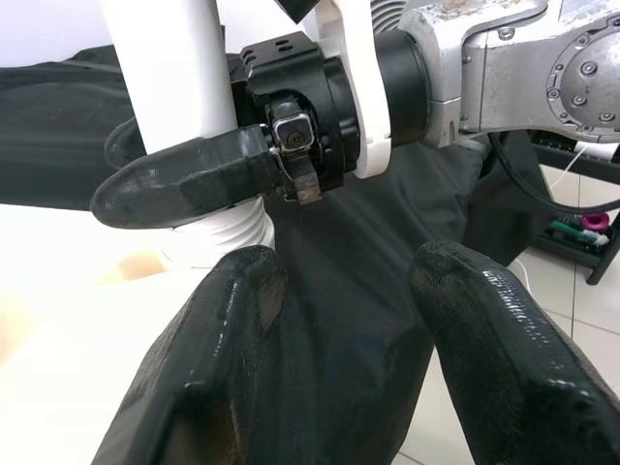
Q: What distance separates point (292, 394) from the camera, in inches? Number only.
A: 7.2
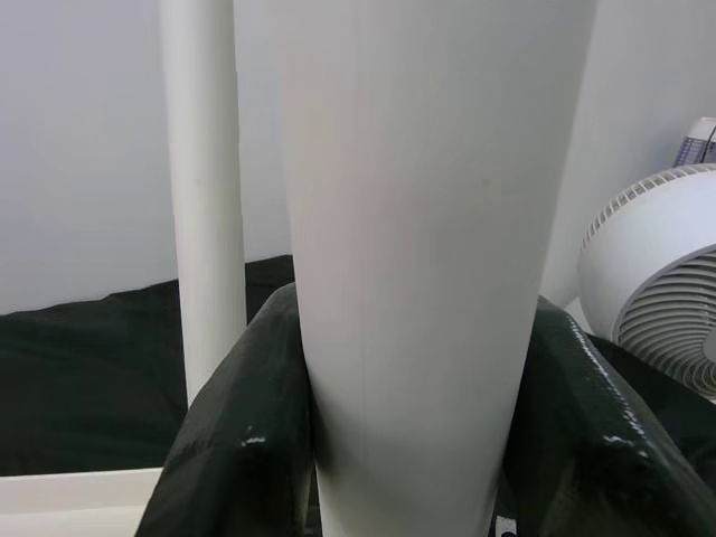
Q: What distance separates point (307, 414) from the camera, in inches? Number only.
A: 2.5
